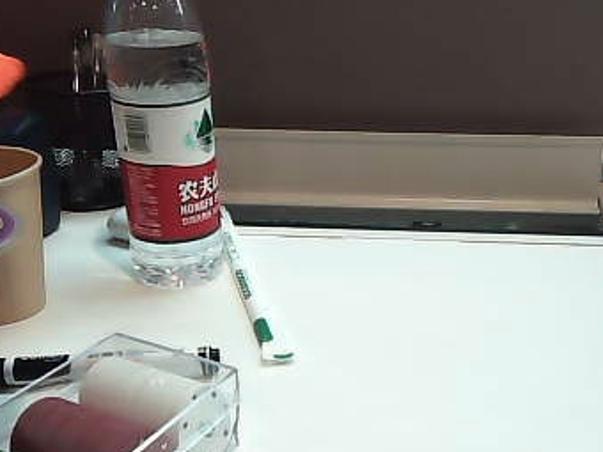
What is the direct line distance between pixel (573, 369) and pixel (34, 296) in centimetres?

Approx. 33.4 cm.

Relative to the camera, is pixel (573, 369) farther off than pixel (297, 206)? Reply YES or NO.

NO.

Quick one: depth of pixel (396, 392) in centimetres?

Approx. 42.6 cm.

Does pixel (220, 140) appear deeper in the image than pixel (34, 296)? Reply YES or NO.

YES.

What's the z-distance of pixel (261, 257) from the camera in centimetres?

Approx. 60.0 cm.

